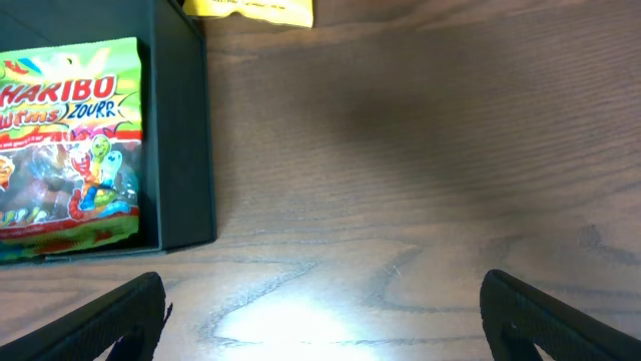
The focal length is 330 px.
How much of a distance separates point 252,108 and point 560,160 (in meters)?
0.25

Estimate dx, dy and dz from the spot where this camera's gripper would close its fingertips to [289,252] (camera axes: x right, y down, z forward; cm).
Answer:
(-2.2, 2.5, 17.0)

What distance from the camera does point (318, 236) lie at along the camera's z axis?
26.4cm

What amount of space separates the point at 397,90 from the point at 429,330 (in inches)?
7.61

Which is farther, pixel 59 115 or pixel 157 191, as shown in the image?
pixel 59 115

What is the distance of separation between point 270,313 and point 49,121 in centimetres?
24.0

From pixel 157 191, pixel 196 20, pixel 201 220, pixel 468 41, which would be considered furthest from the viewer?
pixel 196 20

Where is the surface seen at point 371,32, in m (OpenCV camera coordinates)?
(0.046, -0.126, 0.279)

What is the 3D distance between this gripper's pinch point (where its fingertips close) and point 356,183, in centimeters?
17.7

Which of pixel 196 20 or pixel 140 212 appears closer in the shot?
pixel 140 212

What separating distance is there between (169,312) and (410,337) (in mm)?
195

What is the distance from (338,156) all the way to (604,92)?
220 millimetres

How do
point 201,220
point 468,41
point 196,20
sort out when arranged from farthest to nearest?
point 196,20, point 468,41, point 201,220

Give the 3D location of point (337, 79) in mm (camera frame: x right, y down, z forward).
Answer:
(17, -85, 277)

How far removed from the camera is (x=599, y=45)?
263mm

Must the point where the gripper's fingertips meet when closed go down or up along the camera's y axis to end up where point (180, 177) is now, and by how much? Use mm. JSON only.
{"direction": "up", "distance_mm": 36}

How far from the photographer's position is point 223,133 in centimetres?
27.9

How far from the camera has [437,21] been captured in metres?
0.28

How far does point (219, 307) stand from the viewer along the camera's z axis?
0.26m

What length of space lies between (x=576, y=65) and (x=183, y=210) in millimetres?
326

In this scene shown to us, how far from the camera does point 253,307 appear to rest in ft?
0.86

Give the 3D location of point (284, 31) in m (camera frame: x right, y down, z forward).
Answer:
(-0.029, -0.130, 0.285)

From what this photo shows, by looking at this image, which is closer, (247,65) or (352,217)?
(352,217)

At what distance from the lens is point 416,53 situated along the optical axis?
0.27 metres

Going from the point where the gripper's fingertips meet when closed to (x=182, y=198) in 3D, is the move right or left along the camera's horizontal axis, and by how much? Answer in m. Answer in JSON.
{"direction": "left", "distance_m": 0.091}

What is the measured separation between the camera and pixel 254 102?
28.0 cm

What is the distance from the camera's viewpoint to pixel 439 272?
10.00 inches
